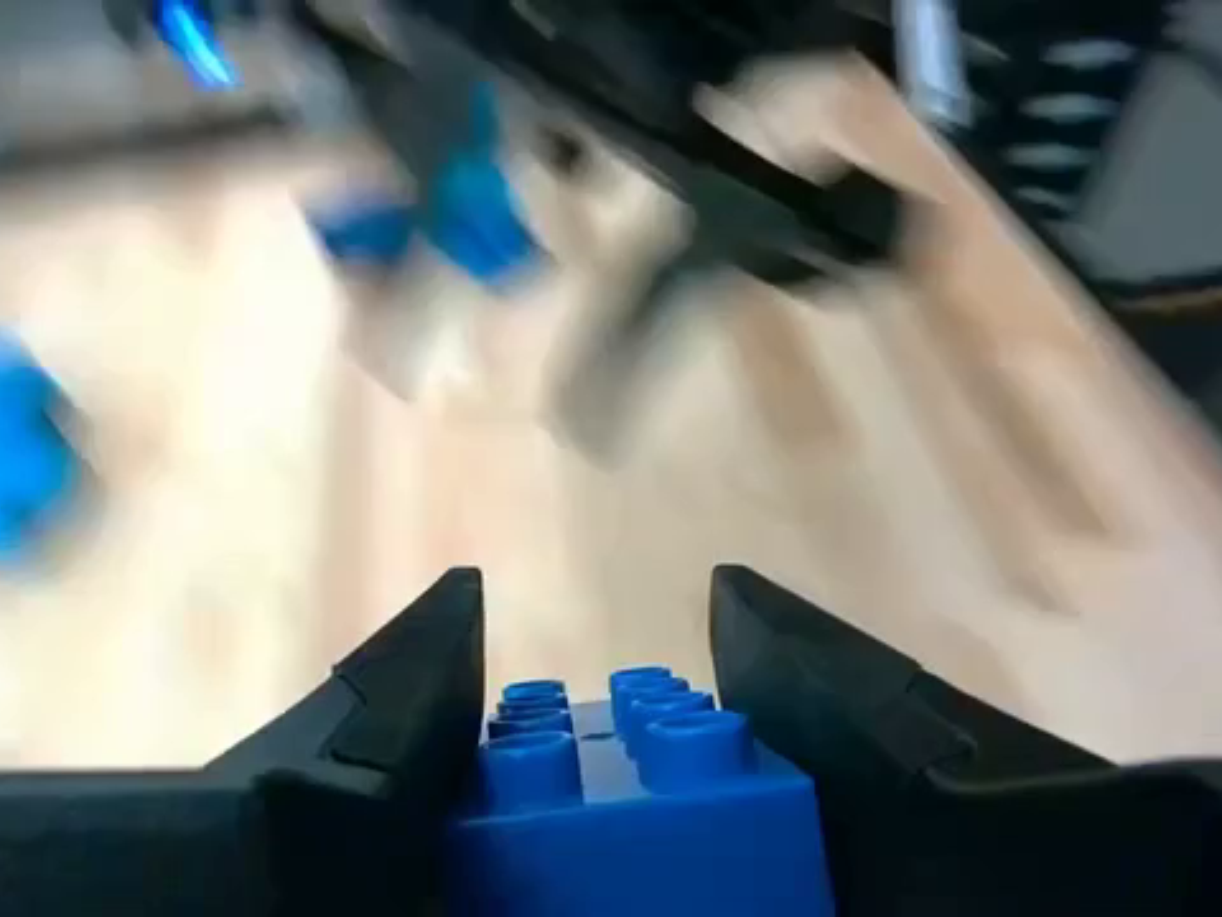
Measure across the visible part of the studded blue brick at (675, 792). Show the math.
True span ≈ 3.0 cm
Opposite edges: (474, 792), (813, 792)
Span in pixels = 813 − 474 = 339 px
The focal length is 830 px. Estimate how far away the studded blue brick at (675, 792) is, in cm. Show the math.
Depth = focal length × true span / span in pixels = 830 × 3.0 / 339 = 7.3 cm
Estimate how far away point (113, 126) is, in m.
0.671
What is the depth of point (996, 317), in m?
0.423
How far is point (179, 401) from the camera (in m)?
0.456
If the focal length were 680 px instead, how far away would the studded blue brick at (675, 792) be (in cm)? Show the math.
Depth = focal length × true span / span in pixels = 680 × 3.0 / 339 = 6.0 cm
